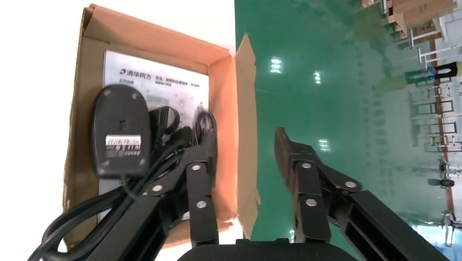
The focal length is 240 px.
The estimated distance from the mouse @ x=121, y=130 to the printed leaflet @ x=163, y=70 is 0.107 m.
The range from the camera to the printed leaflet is 0.304 m.
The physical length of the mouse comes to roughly 0.094 m.
